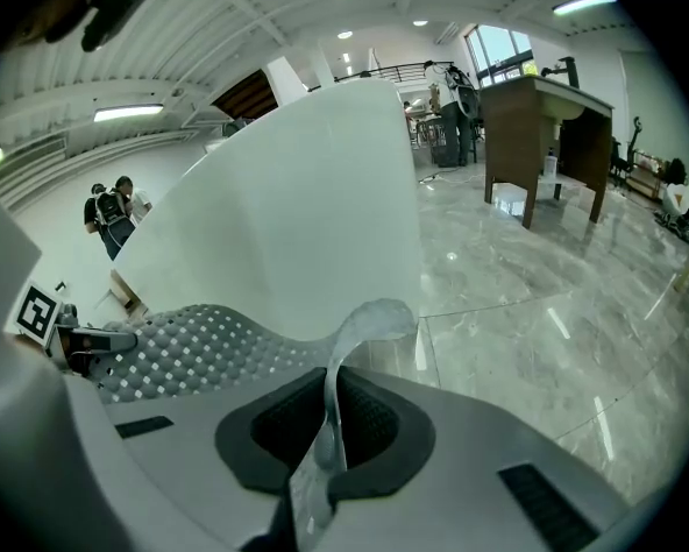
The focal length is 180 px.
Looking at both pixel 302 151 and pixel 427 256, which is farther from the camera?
pixel 427 256

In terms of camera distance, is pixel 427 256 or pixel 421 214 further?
pixel 421 214

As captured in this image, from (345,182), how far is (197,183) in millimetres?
282

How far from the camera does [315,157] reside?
0.23 metres

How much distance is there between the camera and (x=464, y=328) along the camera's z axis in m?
0.44

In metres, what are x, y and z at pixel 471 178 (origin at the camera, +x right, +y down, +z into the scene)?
(1.400, -1.051, 1.563)

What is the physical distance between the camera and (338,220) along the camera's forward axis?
11.56 inches

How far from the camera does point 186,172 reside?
23.4cm

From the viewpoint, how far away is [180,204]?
274 millimetres

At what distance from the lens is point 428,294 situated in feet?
1.89

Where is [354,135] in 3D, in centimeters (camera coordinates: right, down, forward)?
(1.7, -19.3, 20.6)

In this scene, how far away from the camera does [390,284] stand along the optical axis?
0.38m

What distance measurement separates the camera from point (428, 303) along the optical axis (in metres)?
0.55

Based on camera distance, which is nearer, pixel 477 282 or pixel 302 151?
pixel 302 151

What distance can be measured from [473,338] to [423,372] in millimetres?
171

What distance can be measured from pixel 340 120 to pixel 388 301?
14.03 inches

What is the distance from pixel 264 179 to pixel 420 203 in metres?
1.31

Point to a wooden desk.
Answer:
[544,126]
